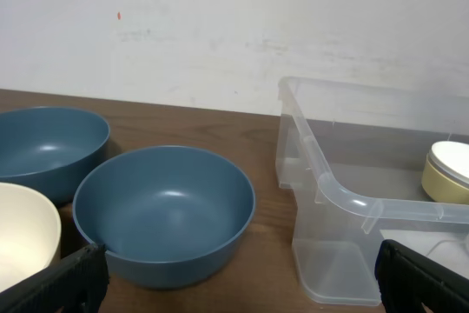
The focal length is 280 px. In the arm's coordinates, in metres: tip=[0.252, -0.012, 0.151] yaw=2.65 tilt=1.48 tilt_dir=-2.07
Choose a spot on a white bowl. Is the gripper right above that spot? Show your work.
White bowl: at (7, 216)
Going straight down, the gripper lands: below the image
Error right in the image ≈ -0.195 m
Error up in the image ≈ 0.126 m
Image right, in the arm's axes = (cos(yaw), sin(yaw)) = (cos(2.65), sin(2.65)) = (-0.882, 0.472)
Image up, in the arm's axes = (-sin(yaw), cos(yaw)) = (-0.472, -0.882)
Move = error right * image right + error up * image up = -0.195 * (-0.882, 0.472) + 0.126 * (-0.472, -0.882) = (0.113, -0.203) m
Goal = tip + move = (0.252, -0.012) + (0.113, -0.203) = (0.365, -0.215) m
Distance to move = sqrt(0.113^2 + (-0.203)^2) = 0.232 m
Lined up (within 0.02 m)? 0.232 >= 0.02, so no
